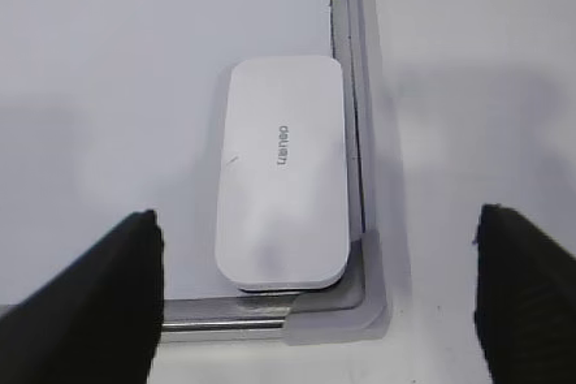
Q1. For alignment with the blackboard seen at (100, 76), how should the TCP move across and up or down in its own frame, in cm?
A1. Left by 12.5 cm / down by 6.5 cm

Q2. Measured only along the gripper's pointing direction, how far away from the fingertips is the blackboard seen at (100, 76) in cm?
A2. Approx. 26.5 cm

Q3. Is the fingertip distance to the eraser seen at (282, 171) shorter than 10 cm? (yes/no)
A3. No

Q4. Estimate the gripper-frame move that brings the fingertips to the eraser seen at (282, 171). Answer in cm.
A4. Left by 1.4 cm / down by 8.0 cm / forward by 17.2 cm

